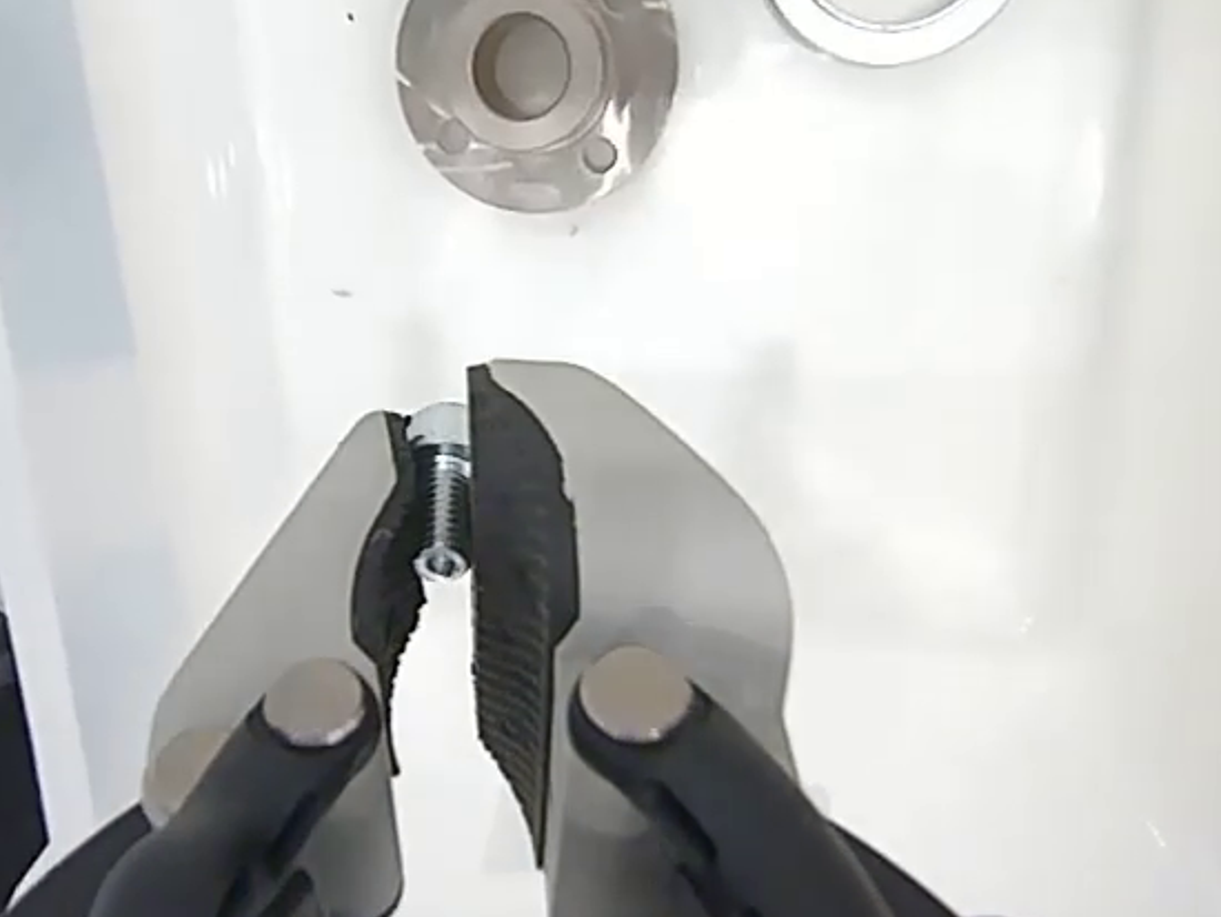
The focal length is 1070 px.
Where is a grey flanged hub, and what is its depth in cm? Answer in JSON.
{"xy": [533, 63], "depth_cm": 19.4}
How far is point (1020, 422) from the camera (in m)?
0.22
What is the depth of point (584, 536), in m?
0.10
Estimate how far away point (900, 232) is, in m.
0.21
